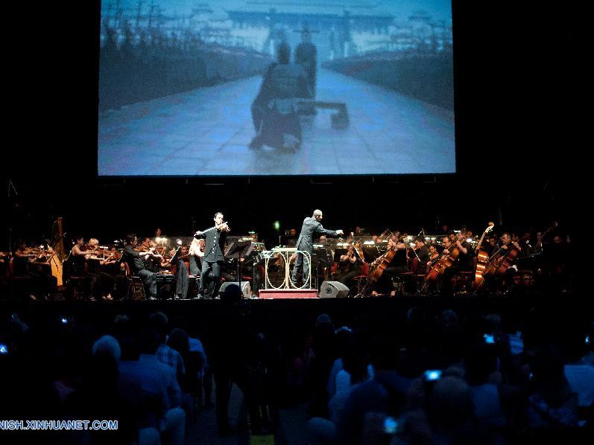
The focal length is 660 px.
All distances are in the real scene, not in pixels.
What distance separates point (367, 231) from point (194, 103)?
17.0 ft

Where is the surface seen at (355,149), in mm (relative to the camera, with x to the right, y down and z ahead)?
(1262, -1557, 14120)

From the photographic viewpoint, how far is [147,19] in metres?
13.7

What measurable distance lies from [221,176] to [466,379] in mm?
11628

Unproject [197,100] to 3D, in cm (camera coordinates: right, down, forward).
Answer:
(-212, -259, 1403)

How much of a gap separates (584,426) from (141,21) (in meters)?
13.1

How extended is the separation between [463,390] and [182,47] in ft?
42.1

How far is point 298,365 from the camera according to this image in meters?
6.02

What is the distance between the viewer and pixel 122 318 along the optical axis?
5.82m

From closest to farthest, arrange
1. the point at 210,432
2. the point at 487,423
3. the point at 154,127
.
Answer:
the point at 487,423 < the point at 210,432 < the point at 154,127

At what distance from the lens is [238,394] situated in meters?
7.61

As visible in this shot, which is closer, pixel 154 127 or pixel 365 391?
pixel 365 391

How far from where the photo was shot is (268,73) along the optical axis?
45.8 feet

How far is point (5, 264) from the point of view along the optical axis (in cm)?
1267

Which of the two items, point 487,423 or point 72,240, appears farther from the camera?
point 72,240

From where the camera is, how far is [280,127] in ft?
46.0

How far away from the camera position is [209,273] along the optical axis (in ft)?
36.8

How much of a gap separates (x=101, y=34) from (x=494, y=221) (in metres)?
9.69

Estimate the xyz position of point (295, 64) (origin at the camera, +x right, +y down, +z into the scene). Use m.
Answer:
(-0.03, -3.36, 13.98)

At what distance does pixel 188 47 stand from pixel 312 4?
278cm

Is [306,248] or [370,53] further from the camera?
[370,53]

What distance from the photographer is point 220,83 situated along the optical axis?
14.0 metres

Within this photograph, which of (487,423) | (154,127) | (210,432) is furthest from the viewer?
(154,127)
